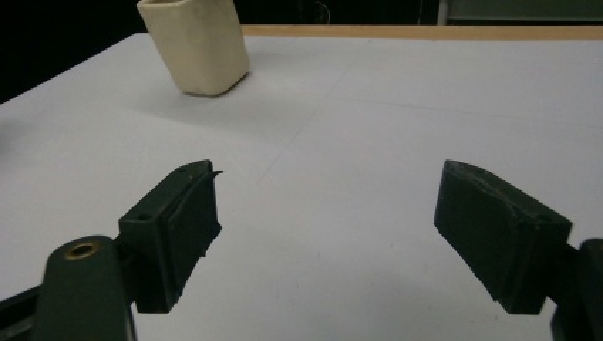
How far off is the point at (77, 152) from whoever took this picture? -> 33.6 cm
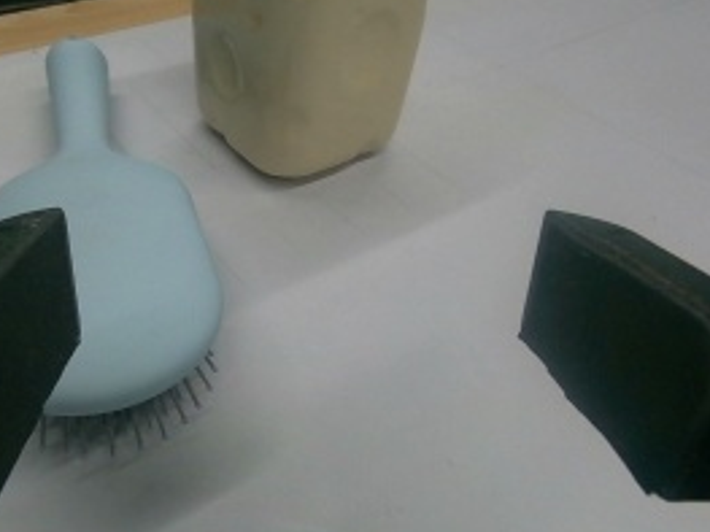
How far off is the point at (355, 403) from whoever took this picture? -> 19.4 cm
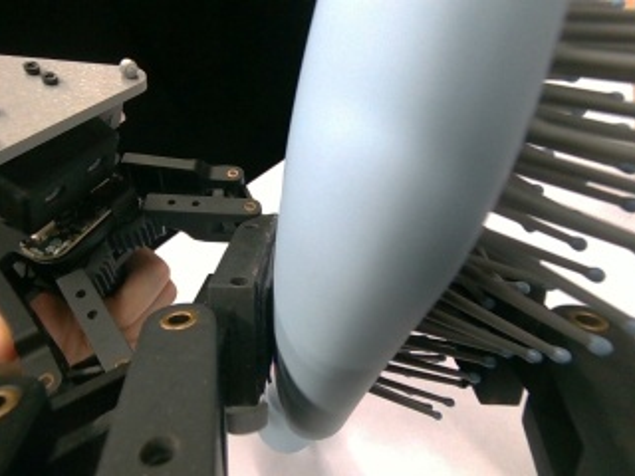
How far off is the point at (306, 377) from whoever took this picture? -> 7.5 cm
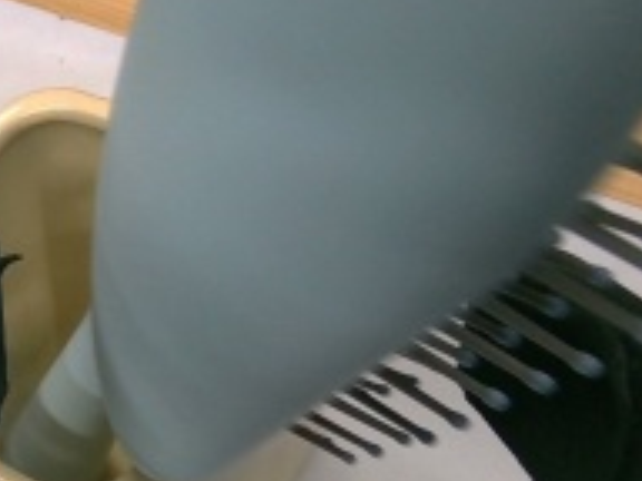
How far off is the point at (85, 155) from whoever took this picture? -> 16.4 cm
